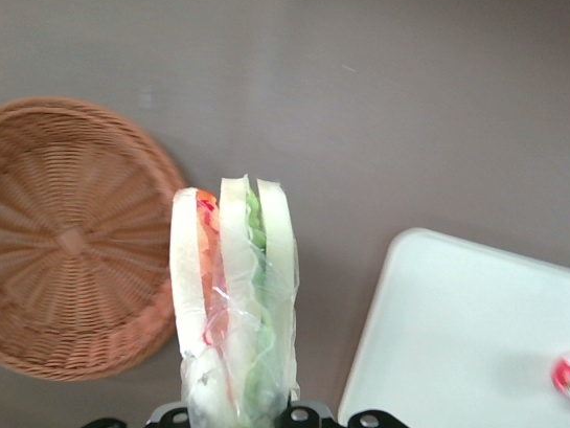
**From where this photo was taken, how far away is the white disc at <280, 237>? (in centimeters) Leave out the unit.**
White disc not visible

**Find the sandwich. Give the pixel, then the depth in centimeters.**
<234, 320>, 12.2 cm

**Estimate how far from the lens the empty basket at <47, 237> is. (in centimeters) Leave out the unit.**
44.5

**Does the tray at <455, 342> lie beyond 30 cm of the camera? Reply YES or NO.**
YES

